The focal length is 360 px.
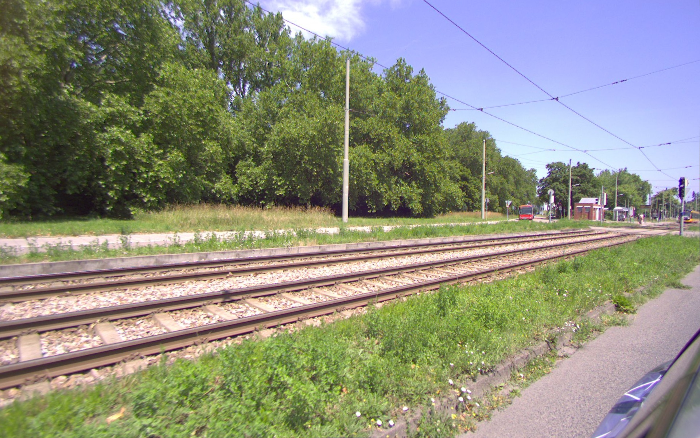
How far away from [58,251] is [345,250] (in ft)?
23.1

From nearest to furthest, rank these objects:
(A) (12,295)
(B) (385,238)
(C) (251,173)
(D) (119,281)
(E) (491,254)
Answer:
(A) (12,295), (D) (119,281), (E) (491,254), (B) (385,238), (C) (251,173)

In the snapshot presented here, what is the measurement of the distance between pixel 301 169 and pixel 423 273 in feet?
110

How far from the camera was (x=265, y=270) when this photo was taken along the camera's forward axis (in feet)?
25.2

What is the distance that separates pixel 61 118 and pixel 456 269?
67.2ft

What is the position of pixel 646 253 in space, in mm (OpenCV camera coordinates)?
(9193, 1129, 11036)

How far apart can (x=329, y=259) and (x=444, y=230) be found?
9562mm

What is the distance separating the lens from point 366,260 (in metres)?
9.71

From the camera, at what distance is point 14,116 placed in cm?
1775

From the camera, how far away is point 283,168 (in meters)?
41.0

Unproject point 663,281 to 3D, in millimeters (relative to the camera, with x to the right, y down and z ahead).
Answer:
(6658, 1334, 7575)

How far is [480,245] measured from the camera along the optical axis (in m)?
14.2

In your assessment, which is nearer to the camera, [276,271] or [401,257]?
[276,271]

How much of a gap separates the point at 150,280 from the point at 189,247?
127 inches

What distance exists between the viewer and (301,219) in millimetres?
19728

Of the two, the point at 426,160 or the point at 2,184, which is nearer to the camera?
the point at 2,184

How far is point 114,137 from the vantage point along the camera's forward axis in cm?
2046

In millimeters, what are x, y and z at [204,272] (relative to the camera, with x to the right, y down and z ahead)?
(-2646, 1047, 6812)

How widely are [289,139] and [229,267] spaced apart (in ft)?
101

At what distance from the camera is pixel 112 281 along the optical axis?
5.77 m

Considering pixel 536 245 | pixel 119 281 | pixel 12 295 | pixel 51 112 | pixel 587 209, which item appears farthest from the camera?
pixel 587 209

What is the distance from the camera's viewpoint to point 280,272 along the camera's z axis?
25.5 feet

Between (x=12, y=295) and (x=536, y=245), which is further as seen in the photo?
(x=536, y=245)
